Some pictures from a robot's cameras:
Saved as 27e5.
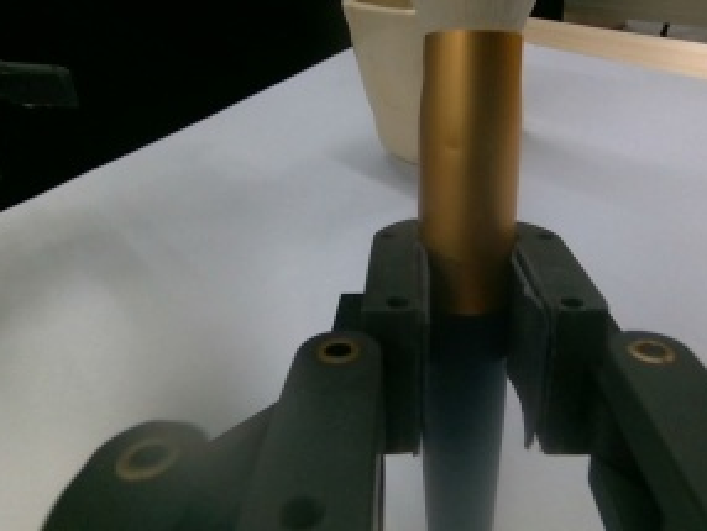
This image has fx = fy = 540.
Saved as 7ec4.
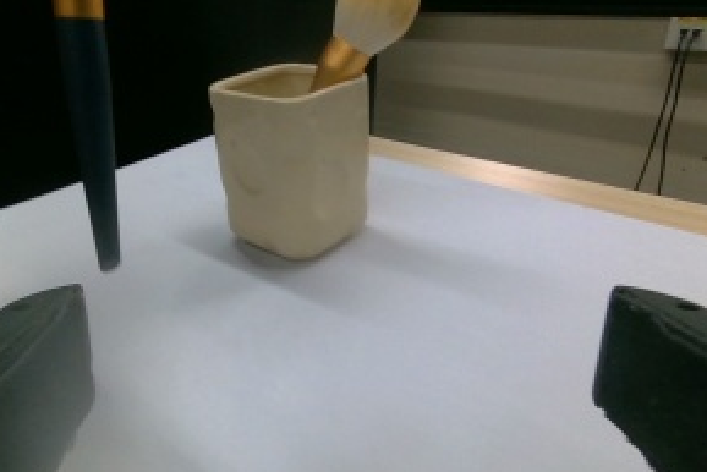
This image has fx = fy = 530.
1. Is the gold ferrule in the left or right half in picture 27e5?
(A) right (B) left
(A) right
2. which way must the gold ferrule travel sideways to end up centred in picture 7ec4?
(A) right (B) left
(A) right
